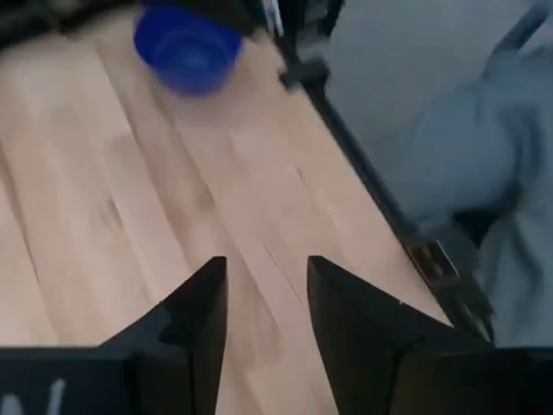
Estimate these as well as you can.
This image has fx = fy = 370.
[request] To aim at the blue bowl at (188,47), where should the TCP go, across and up or down? In inches, please. Roughly is fine. Digits only. Count right and up as positive.
[reply] -3, 3
[request] Report the distance the blue bowl lies ahead of the fingertips along the gripper's heading. In inches, please. Roughly is fine. Digits only.
[reply] 14
